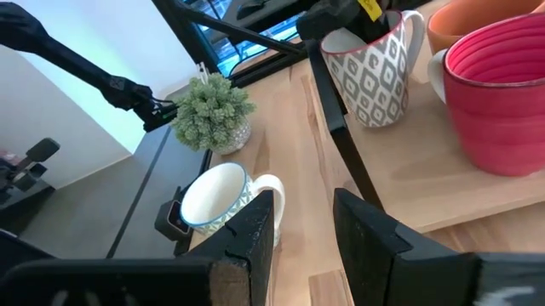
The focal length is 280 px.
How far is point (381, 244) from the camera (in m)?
0.066
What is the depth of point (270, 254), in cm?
9.2
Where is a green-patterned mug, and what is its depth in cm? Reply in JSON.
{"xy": [224, 189], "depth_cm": 33.7}
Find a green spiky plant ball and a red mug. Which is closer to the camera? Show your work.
Green spiky plant ball: at (215, 107), depth ≈ 45.4 cm
Red mug: at (487, 72), depth ≈ 23.1 cm
Compare the depths: 23.1 < 45.4
Closer: red mug
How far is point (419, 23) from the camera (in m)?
0.291
